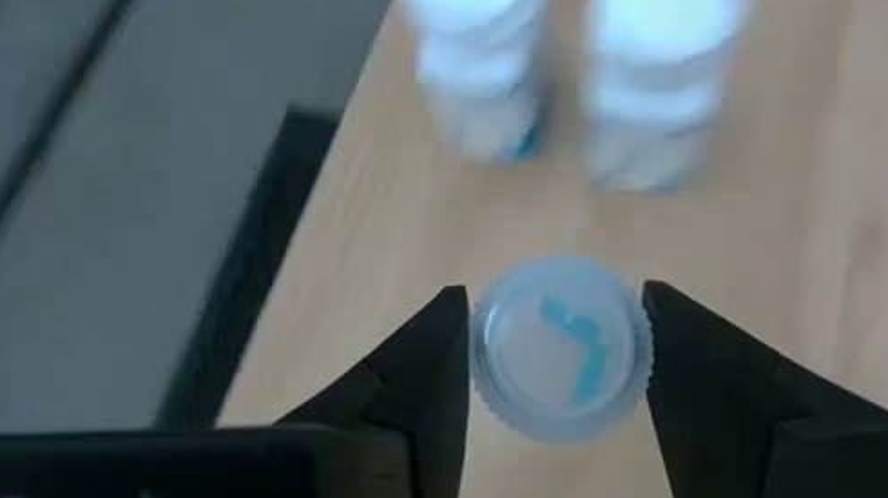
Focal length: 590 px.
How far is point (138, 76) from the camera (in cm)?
141.8
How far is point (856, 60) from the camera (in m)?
0.39
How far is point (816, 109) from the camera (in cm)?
38.3
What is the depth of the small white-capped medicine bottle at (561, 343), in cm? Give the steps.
True size ≈ 3.0 cm
Edges: (561, 258), (561, 440)
Apparent size = 440 - 258 = 182 px
Depth = focal length · true size / apparent size = 590 · 3.0 / 182 = 9.7 cm
